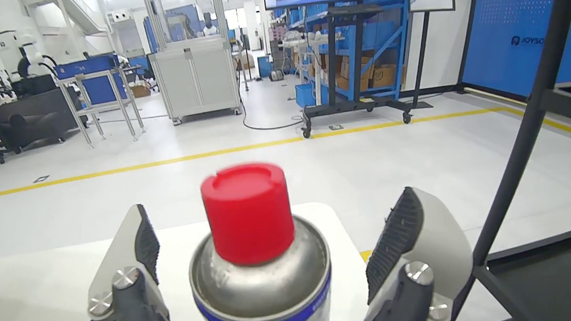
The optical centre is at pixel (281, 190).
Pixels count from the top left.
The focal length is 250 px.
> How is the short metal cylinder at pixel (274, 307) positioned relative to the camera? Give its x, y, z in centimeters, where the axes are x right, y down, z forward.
(-0.2, 4.3, 9.2)
